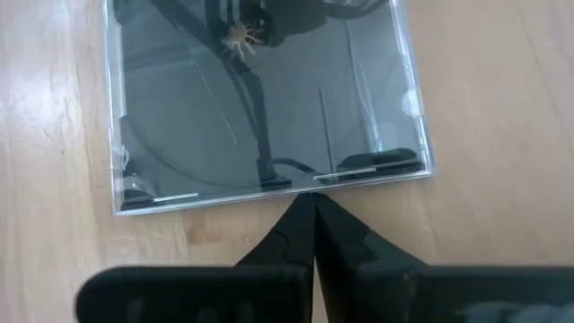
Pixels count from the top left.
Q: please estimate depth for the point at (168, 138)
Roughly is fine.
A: Around 5 in.
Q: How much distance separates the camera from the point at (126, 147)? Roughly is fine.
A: I'd say 5 in.
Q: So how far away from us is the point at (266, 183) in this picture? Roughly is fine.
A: Depth: 4 in.
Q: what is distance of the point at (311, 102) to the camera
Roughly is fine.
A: 4 in from the camera.
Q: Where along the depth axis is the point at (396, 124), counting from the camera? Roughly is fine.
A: It's about 4 in away.
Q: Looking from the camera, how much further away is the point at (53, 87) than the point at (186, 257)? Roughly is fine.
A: I'd say 1 in.
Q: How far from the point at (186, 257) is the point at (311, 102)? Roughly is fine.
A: 3 in
